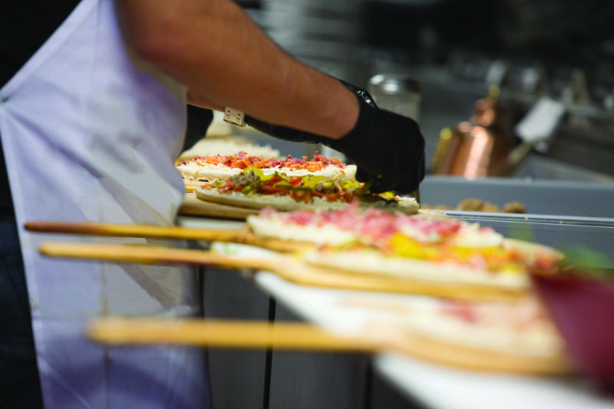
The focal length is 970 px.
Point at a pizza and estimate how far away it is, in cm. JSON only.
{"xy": [410, 246], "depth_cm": 99.7}
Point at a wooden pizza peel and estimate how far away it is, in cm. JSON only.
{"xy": [277, 268], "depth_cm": 97.0}
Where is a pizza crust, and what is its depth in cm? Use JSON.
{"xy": [416, 269], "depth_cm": 94.7}
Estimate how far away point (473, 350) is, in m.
0.81
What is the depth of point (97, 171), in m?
1.16
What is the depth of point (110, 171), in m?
1.16
